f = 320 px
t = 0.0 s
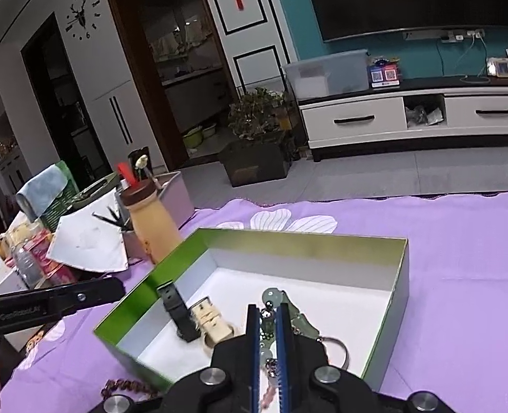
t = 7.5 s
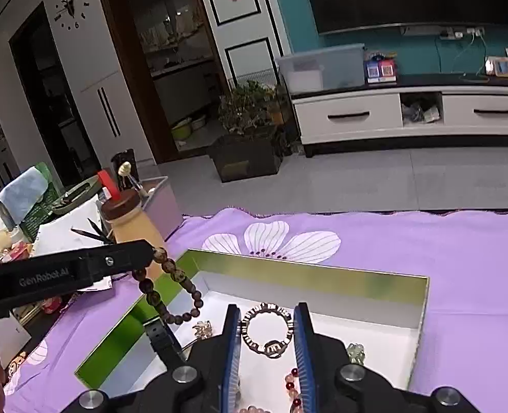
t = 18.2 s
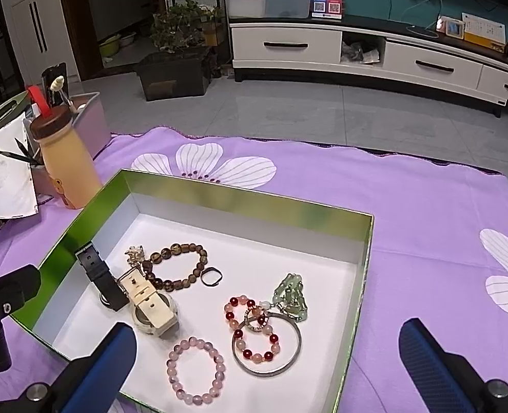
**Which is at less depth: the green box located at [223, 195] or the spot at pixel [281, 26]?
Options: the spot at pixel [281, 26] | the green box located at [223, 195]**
the green box located at [223, 195]

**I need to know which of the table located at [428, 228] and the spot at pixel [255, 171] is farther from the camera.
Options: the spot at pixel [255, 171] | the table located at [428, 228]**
the spot at pixel [255, 171]

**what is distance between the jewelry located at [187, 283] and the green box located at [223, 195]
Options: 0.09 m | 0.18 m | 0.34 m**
0.09 m

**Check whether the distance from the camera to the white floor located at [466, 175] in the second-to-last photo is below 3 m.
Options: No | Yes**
Yes

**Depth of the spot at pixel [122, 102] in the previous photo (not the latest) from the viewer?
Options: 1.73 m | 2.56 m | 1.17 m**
2.56 m

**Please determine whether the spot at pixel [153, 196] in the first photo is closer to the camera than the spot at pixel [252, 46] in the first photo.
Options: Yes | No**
Yes

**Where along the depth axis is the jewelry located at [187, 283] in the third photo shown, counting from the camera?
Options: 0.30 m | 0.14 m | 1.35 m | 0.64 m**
0.30 m

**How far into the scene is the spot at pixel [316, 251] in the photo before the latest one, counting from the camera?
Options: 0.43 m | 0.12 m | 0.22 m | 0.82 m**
0.43 m

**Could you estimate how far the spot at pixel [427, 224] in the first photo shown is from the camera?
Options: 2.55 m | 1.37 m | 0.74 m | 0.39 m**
0.39 m

